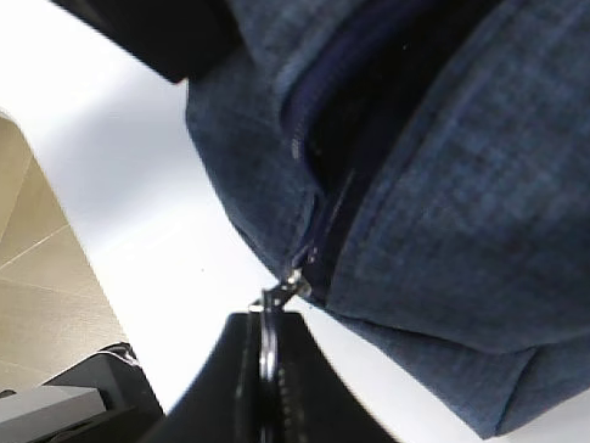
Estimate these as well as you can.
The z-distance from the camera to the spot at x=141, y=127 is 29.1 centimeters.
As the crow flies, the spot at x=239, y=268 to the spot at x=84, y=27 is 16.3 centimeters.
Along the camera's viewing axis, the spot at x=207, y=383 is 8.8 centimeters out.
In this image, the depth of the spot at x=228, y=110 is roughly 10.2 centimeters.
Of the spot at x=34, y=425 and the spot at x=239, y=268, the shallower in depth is the spot at x=239, y=268.
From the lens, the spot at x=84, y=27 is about 31.7 centimeters away.
